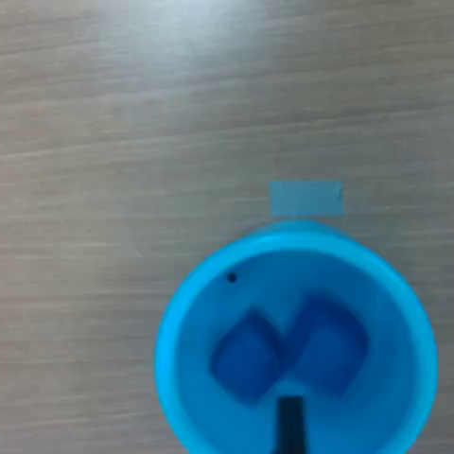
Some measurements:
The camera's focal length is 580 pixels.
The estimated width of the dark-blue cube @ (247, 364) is 1.3 inches.
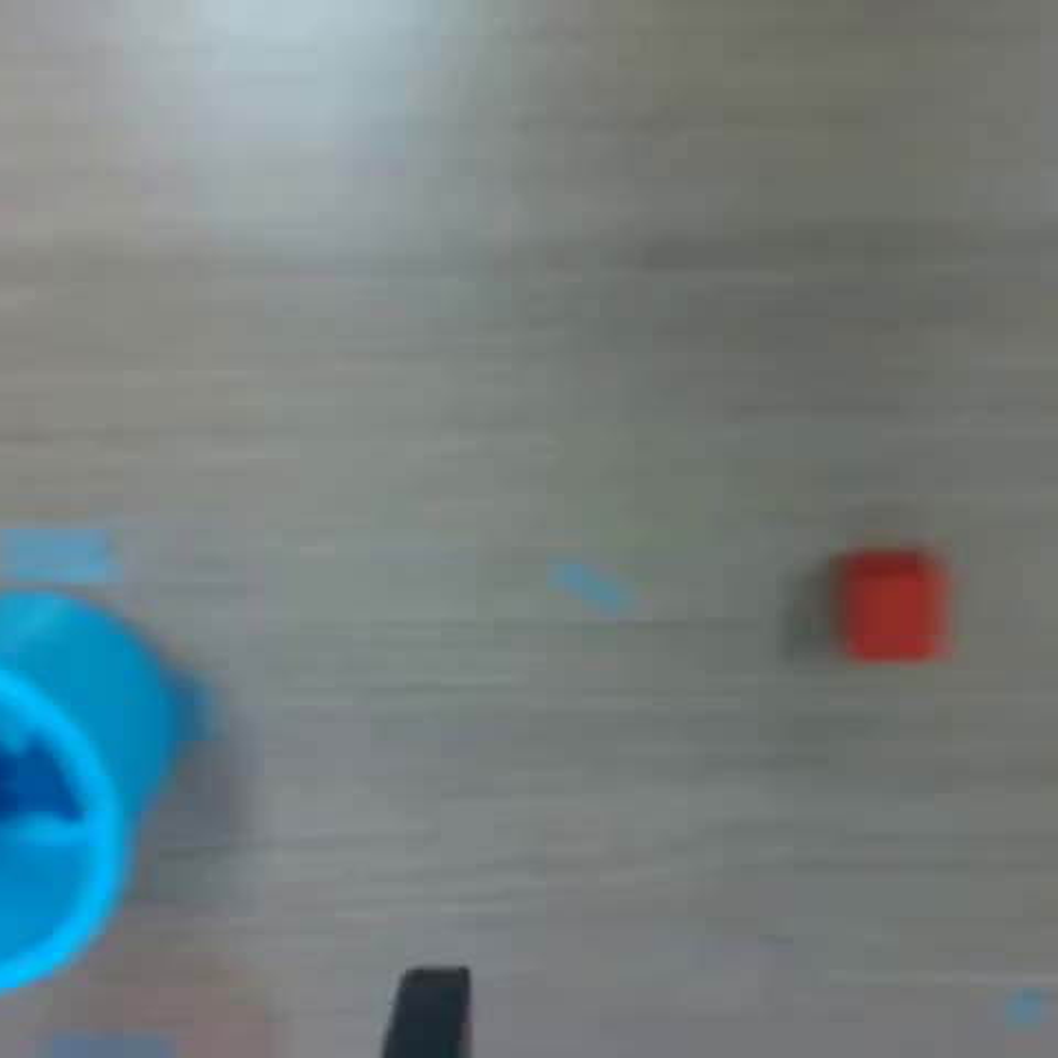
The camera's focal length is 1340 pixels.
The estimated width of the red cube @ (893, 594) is 1.2 inches.
